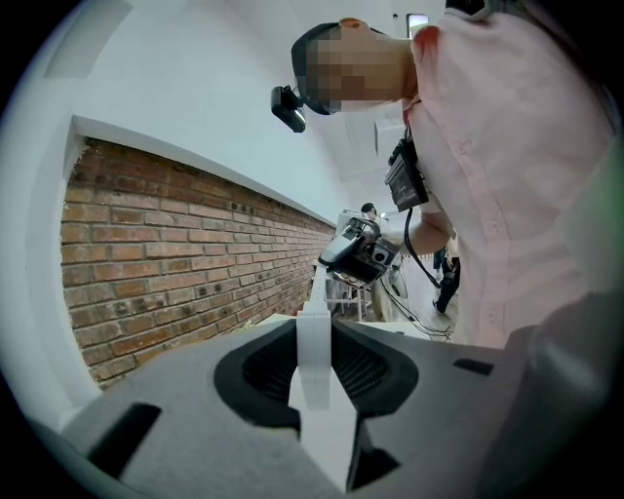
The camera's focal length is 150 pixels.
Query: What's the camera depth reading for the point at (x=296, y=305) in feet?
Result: It's about 4.0 feet away.
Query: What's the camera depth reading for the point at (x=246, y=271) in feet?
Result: It's about 2.5 feet away.
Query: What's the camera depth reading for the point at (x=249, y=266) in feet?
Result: It's about 2.6 feet away.
